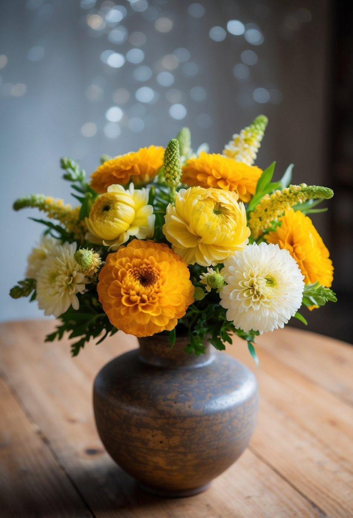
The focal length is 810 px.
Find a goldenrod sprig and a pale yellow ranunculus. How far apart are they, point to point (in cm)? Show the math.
Goldenrod sprig: pixel (283, 204), depth ~ 79.6 cm
Pale yellow ranunculus: pixel (206, 225), depth ~ 74.8 cm
Offset across the image ~ 8.0 cm
Depth offset = 79.6 - 74.8 = 4.8 cm
Straight-line distance = sqrt(offset across the image**2 + depth offset**2) = sqrt(8.0**2 + 4.8**2) = 9.3 cm
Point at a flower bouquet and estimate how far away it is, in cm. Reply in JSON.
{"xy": [178, 294], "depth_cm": 74.9}
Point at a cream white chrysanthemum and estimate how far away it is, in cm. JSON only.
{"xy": [261, 288], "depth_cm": 75.3}
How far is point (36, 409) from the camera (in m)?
1.06
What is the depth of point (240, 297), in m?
0.76
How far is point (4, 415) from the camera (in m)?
1.04
